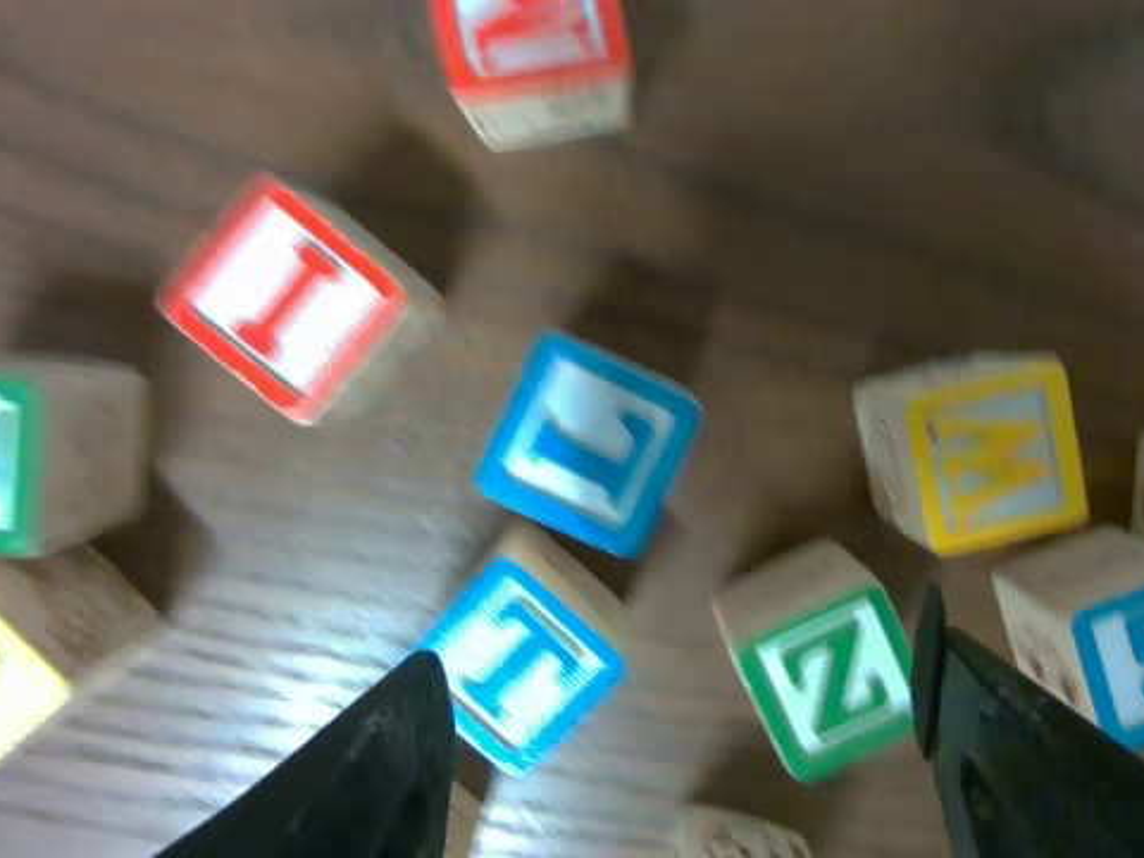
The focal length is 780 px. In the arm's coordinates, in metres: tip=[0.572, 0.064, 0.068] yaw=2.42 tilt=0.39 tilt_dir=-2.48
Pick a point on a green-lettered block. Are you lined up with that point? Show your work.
Green-lettered block: pixel (809, 620)
Going straight down, the gripper lands at: (641, 570)
Error right in the picture ≈ 0.029 m
Error up in the picture ≈ -0.003 m
Picture right, in the arm's axes = (cos(yaw), sin(yaw)) = (cos(2.42), sin(2.42)) = (-0.751, 0.661)
Picture up, in the arm's axes = (-sin(yaw), cos(yaw)) = (-0.661, -0.751)
Move = error right · picture right + error up · picture up = 0.029 · (-0.751, 0.661) + (-0.003) · (-0.661, -0.751) = (-0.020, 0.021) m
Target = tip + move = (0.572, 0.064) + (-0.020, 0.021) = (0.552, 0.085) m
Distance to move = √((-0.020)² + 0.021²) = 0.029 m
Lined up (within 0.02 m)? 0.029 ≥ 0.02, so no
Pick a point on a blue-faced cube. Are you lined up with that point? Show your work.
Blue-faced cube: pixel (592, 442)
Going straight down, the gripper lands at: (641, 570)
Error right in the picture ≈ -0.010 m
Error up in the picture ≈ 0.030 m
Picture right, in the arm's axes = (cos(yaw), sin(yaw)) = (cos(2.42), sin(2.42)) = (-0.751, 0.661)
Picture up, in the arm's axes = (-sin(yaw), cos(yaw)) = (-0.661, -0.751)
Move = error right · picture right + error up · picture up = -0.010 · (-0.751, 0.661) + 0.030 · (-0.661, -0.751) = (-0.012, -0.029) m
Target = tip + move = (0.572, 0.064) + (-0.012, -0.029) = (0.560, 0.035) m
Distance to move = √((-0.012)² + (-0.029)²) = 0.031 m
Lined up (within 0.02 m)? 0.031 ≥ 0.02, so no
